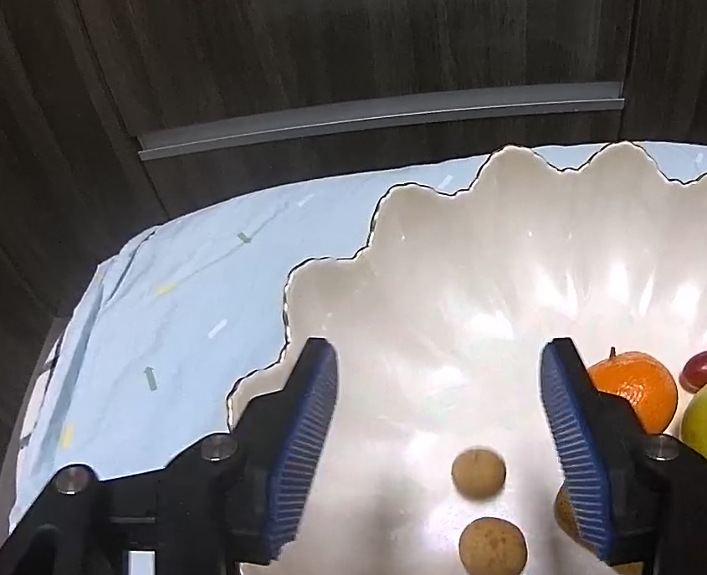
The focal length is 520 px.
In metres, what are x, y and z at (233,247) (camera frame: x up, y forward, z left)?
(0.025, 0.334, 0.080)

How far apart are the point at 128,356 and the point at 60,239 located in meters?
0.558

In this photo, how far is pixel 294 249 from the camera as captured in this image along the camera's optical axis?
32.3cm

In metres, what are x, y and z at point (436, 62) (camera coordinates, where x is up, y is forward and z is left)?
(0.229, 0.483, -0.080)

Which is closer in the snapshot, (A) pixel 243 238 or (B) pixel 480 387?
(B) pixel 480 387

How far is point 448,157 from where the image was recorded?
22.17 inches

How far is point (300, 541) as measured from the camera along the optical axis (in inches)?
6.64

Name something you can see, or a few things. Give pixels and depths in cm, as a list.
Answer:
- pale blue confetti-print tablecloth [177, 312]: 30.6 cm
- scalloped pearly white bowl [579, 237]: 24.6 cm

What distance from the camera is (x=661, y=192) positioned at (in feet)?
0.743

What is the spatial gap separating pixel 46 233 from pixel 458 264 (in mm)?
719

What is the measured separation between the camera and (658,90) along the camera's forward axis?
18.66 inches

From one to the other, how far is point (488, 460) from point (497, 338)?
0.072 meters

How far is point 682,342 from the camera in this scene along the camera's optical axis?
22.2cm

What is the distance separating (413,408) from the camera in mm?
234

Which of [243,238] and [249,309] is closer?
[249,309]

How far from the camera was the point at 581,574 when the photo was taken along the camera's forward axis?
0.563 feet

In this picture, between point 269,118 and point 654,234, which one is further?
point 269,118

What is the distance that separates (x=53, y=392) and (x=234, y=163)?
0.384 meters
